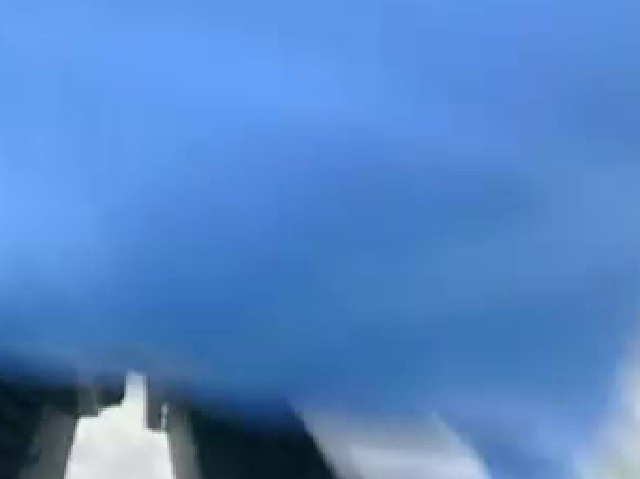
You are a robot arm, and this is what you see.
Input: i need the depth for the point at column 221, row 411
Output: 11cm
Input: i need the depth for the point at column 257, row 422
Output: 11cm
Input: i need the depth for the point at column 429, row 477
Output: 9cm
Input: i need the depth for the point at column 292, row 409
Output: 11cm
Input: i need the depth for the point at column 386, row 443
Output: 10cm
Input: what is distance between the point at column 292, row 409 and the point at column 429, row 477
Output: 2cm
